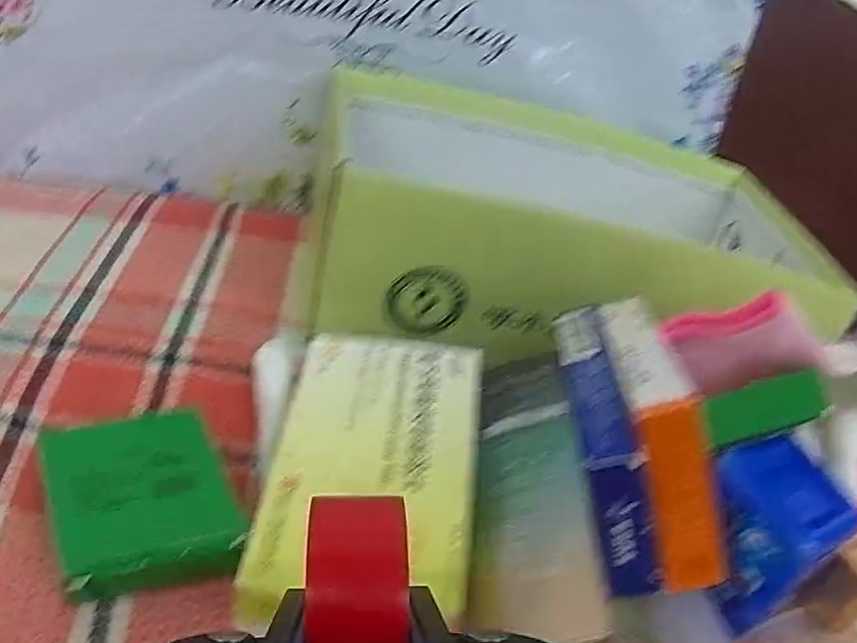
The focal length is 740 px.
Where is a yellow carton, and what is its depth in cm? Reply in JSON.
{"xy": [381, 418], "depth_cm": 25.6}
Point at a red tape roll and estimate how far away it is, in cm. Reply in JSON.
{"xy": [354, 614], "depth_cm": 12.1}
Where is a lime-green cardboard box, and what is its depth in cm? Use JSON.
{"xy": [464, 216], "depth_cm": 28.3}
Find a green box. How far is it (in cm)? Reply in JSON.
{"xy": [145, 512], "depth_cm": 21.9}
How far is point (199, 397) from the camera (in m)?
0.288
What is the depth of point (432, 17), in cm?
37.2
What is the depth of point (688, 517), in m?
0.205
